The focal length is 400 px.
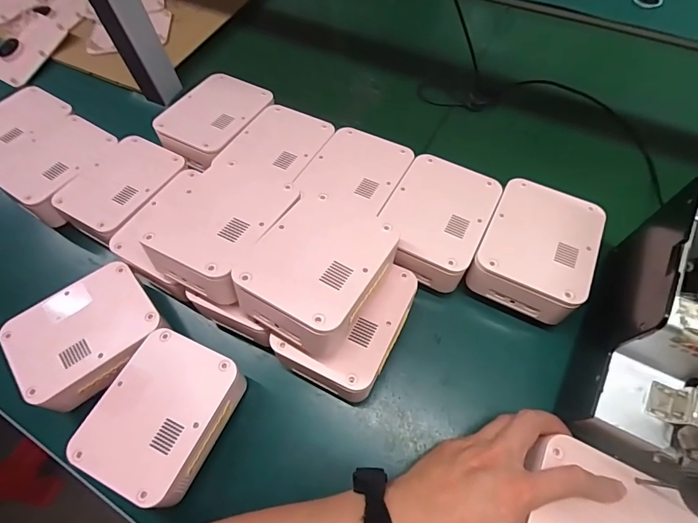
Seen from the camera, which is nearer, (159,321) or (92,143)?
(159,321)

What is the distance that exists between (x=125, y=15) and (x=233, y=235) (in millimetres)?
329

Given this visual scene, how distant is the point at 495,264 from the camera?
36.6 cm

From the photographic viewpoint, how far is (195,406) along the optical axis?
0.348 m

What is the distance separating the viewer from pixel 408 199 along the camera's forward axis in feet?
1.357

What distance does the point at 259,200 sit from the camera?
37.8 cm

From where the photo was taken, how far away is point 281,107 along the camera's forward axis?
49.4cm

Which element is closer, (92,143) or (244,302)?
(244,302)

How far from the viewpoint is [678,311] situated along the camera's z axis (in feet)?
0.834

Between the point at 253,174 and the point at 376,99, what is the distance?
0.252 metres

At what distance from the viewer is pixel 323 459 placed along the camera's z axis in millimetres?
391

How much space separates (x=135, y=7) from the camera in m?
0.466

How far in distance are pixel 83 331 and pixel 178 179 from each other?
0.182 m

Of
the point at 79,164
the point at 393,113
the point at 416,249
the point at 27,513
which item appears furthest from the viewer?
the point at 27,513

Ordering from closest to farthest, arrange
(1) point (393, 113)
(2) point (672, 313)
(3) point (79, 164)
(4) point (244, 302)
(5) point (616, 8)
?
1. (2) point (672, 313)
2. (4) point (244, 302)
3. (3) point (79, 164)
4. (1) point (393, 113)
5. (5) point (616, 8)

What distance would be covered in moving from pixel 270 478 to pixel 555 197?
1.282 ft

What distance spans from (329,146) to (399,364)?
0.820 ft

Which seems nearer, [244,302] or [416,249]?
[244,302]

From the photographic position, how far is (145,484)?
31.8 centimetres

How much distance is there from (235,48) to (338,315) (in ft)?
1.764

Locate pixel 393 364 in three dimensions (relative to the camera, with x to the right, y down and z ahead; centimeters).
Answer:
(4.4, 10.1, 39.7)

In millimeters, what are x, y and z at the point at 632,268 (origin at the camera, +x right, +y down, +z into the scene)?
(250, 6, 361)

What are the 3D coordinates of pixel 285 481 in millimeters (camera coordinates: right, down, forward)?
(-60, 207, 380)
